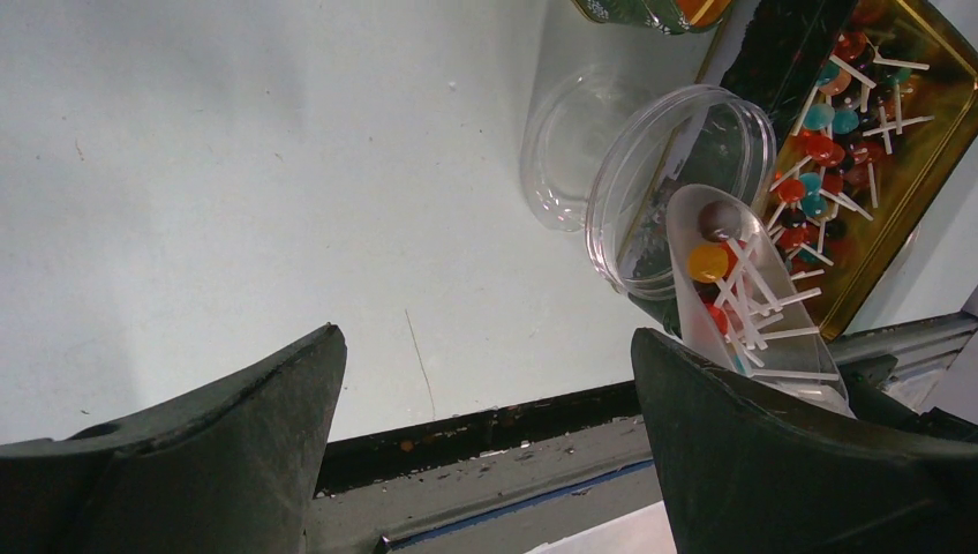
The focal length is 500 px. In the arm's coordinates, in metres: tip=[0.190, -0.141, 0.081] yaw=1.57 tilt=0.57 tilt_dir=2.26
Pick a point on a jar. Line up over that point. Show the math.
Jar: at (623, 143)
Spot straight below the gripper: (405, 237)
Offset right in the picture ~ 0.064 m
Offset up in the picture ~ 0.045 m
Picture right, in the arm's axes = (cos(yaw), sin(yaw)) = (cos(1.57), sin(1.57)) = (0.001, 1.000)
Picture up, in the arm's axes = (-sin(yaw), cos(yaw)) = (-1.000, 0.001)
Move = offset right * picture right + offset up * picture up = 0.064 * (0.001, 1.000) + 0.045 * (-1.000, 0.001) = (-0.045, 0.064) m
Goal = tip + move = (0.190, -0.141) + (-0.045, 0.064) = (0.145, -0.077) m
Length of the move = sqrt((-0.045)**2 + 0.064**2) = 0.078 m
Lined up before the move (within 0.02 m)? 0.078 >= 0.02, so no
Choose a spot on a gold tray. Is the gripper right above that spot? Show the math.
Gold tray: at (915, 170)
Spot straight below the gripper: (405, 237)
Offset right in the picture ~ 0.310 m
Offset up in the picture ~ -0.005 m (as if seen from straight overhead; perspective puts the point's pixel above the landing spot)
Picture right, in the arm's axes = (cos(yaw), sin(yaw)) = (cos(1.57), sin(1.57)) = (0.001, 1.000)
Picture up, in the arm's axes = (-sin(yaw), cos(yaw)) = (-1.000, 0.001)
Move = offset right * picture right + offset up * picture up = 0.310 * (0.001, 1.000) + (-0.005) * (-1.000, 0.001) = (0.005, 0.310) m
Goal = tip + move = (0.190, -0.141) + (0.005, 0.310) = (0.195, 0.169) m
Length of the move = sqrt(0.005**2 + 0.310**2) = 0.310 m
Lined up (within 0.02 m)? 0.310 >= 0.02, so no
